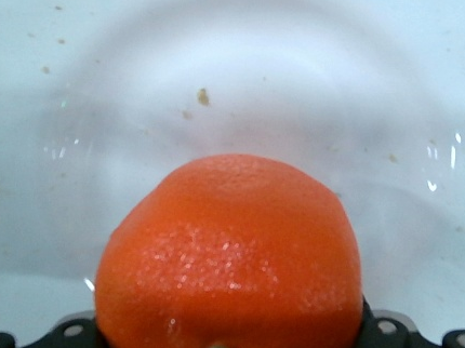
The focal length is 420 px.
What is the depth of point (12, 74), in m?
0.143
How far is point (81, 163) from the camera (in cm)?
16.6
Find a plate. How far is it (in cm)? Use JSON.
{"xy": [273, 12], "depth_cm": 15.3}
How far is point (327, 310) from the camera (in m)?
0.097
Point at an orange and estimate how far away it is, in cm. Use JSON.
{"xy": [229, 271], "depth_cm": 9.4}
